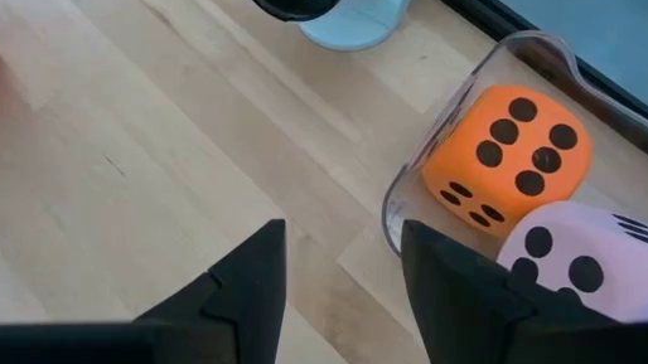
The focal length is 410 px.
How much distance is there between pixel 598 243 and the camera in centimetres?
19.5

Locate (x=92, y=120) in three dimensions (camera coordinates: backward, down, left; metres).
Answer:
(-0.360, -0.056, 0.210)

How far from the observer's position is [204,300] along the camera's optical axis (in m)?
0.063

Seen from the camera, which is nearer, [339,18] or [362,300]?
[362,300]

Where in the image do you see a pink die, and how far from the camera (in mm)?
[589,258], 197 mm

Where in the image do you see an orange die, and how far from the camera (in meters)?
[502, 159], 0.258 meters

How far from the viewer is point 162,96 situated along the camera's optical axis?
1.194ft

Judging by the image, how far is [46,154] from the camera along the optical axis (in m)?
0.353

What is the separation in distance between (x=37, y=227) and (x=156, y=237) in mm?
106

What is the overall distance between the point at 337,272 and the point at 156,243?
0.491ft

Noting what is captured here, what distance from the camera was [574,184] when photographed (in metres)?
0.253

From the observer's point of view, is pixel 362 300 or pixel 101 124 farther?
pixel 101 124

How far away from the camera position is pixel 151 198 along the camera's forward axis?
1.122ft

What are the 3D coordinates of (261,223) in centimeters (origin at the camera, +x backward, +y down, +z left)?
(-33.6, 3.4, 5.2)

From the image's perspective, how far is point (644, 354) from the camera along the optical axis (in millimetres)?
41

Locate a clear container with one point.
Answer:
(464, 95)

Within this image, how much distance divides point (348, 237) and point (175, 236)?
0.142 meters

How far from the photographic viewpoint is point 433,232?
9.8cm

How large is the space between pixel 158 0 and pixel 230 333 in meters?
0.415
